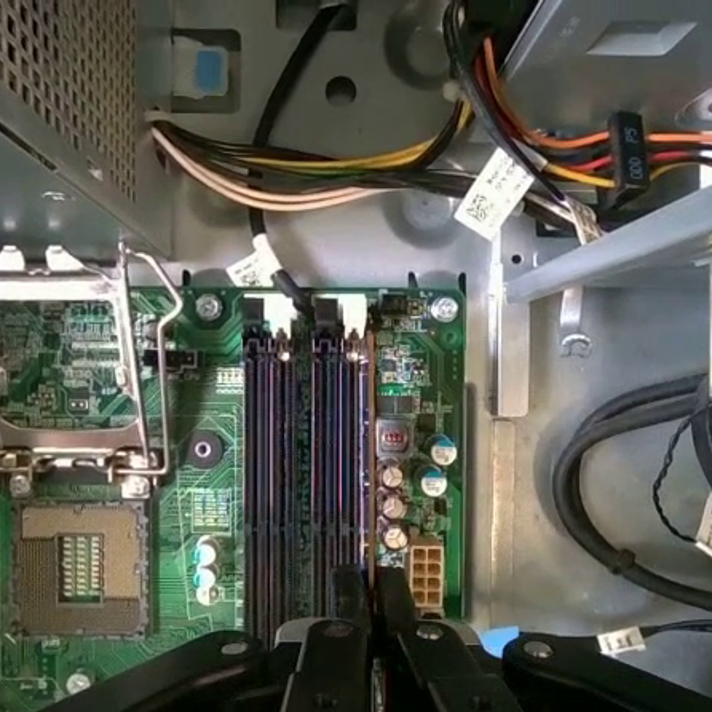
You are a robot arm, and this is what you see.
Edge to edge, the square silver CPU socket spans 4 cm.
